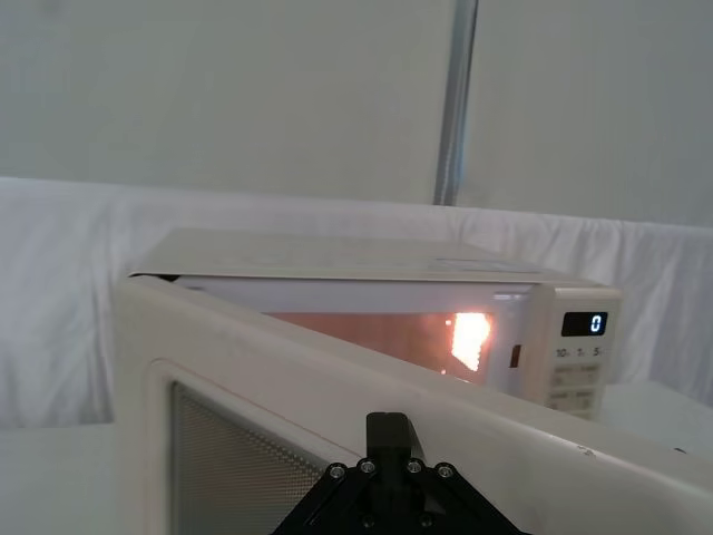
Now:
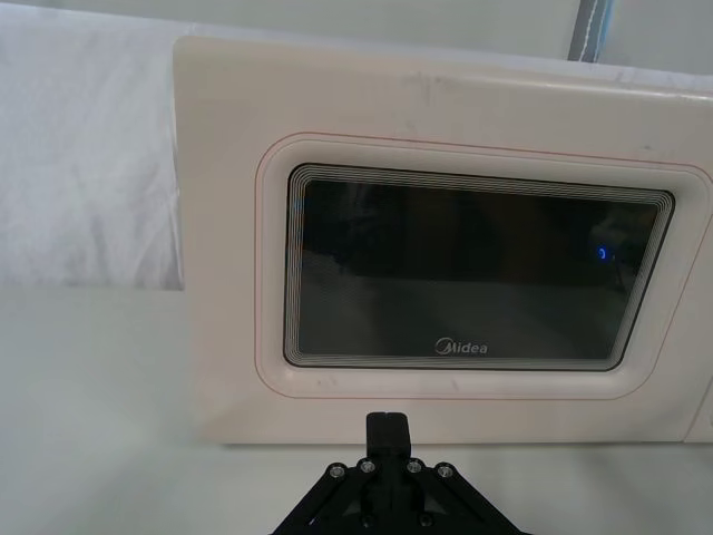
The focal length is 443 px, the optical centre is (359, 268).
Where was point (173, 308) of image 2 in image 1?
[92, 445]
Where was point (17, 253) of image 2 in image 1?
out of view
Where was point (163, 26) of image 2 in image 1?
[86, 189]
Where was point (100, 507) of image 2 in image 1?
out of view
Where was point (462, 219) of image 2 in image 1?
hidden
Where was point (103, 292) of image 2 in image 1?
[15, 437]
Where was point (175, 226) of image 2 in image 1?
[92, 360]
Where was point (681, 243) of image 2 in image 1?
[488, 378]
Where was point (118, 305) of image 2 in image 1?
[34, 450]
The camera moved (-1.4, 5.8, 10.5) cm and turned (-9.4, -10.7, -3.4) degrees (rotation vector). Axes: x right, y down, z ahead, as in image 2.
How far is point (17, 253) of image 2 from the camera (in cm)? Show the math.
Match in image 1: out of view, so can't triangulate
Depth ≈ 55.7 cm
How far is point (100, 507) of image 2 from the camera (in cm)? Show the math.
Match in image 1: out of view, so can't triangulate
Depth ≈ 25.7 cm
